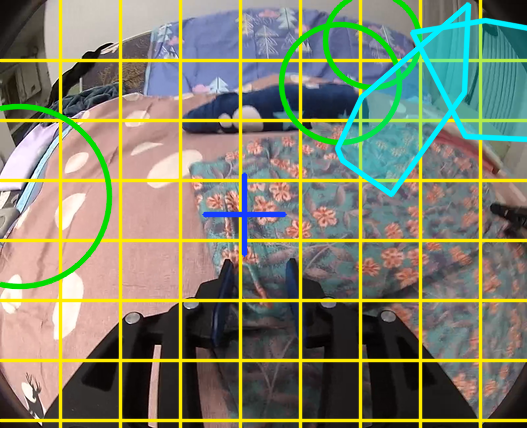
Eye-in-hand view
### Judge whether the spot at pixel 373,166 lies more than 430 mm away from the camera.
nope

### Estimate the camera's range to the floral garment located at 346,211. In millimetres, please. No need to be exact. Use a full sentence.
The floral garment located at 346,211 has a depth from the camera of 157 mm.

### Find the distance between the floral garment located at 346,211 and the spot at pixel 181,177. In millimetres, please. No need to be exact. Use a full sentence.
distance from the floral garment located at 346,211 to the spot at pixel 181,177 is roughly 167 mm

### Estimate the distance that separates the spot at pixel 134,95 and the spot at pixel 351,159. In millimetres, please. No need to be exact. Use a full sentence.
In the real scene, the spot at pixel 134,95 and the spot at pixel 351,159 are separated by 669 mm, point to point.

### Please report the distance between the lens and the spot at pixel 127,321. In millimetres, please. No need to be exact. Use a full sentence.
The spot at pixel 127,321 appears at a camera distance of 60 mm.

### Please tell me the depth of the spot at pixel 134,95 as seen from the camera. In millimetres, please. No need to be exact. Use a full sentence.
The distance between the lens and the spot at pixel 134,95 is 478 mm.

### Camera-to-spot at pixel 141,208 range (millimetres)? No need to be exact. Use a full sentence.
The spot at pixel 141,208 is at a depth of 176 mm.

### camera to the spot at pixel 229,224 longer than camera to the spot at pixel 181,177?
nope

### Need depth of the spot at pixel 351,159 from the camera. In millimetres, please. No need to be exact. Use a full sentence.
The image puts the spot at pixel 351,159 at a depth of 206 mm.

